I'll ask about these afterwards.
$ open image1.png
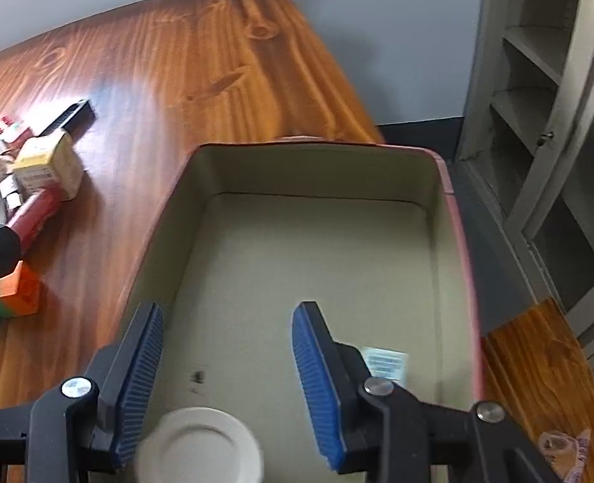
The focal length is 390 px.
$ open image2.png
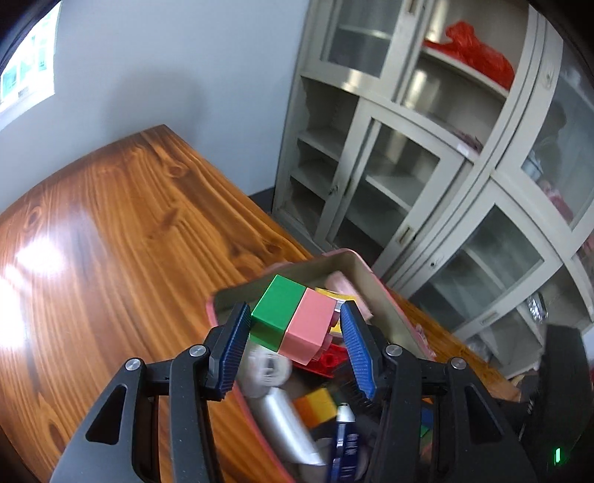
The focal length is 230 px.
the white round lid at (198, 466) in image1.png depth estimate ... 0.18 meters
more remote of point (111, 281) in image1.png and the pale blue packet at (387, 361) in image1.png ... point (111, 281) in image1.png
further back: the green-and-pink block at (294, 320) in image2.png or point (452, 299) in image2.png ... point (452, 299) in image2.png
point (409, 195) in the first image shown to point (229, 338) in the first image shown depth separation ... 0.05 meters
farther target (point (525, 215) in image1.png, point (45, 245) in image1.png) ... point (525, 215) in image1.png
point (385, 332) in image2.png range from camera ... 0.26 meters
